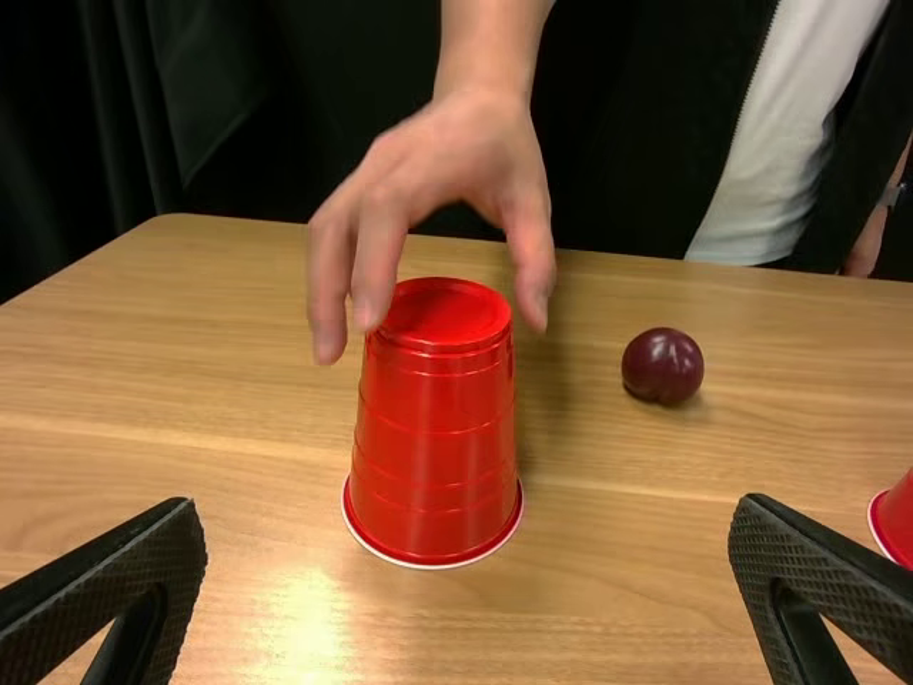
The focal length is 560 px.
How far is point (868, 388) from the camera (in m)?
0.41
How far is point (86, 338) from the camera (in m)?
0.40
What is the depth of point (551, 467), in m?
0.32
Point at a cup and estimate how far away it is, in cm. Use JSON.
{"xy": [432, 495], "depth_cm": 24.5}
